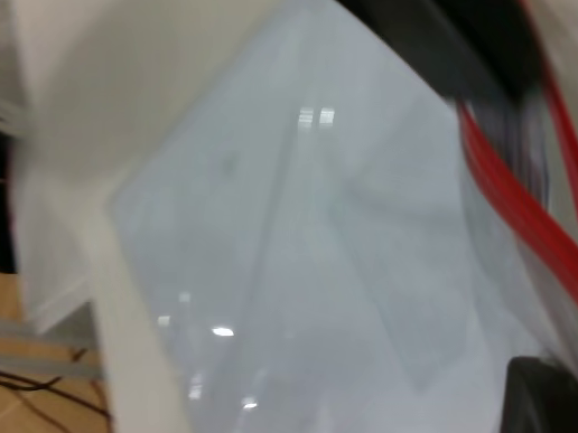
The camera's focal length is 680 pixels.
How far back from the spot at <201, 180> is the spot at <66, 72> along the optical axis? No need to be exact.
10cm
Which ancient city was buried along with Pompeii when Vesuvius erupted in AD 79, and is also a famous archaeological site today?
Herculaneum was also buried by the eruption of Vesuvius in AD 79.
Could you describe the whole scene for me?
This is a blurry close-up of a glossy, pale plastic-looking item on an off-white surface, with bright reflections on it. Red strips and dark parts, probably from the gripper, show at the right side and the top. In the lower left, past the edge of the surface, there is a brown floor with some wires.
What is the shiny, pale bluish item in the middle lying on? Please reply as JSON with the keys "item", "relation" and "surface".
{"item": "shiny pale bluish item", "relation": "on", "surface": "off-white tabletop"}
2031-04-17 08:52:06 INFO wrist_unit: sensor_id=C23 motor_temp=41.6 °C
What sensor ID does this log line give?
The sensor ID in the log line is C23.
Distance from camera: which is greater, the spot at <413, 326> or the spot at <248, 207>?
The spot at <248, 207>
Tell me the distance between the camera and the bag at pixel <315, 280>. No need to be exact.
29cm
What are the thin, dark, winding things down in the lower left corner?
Cables
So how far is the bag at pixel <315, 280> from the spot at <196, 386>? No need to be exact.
8cm
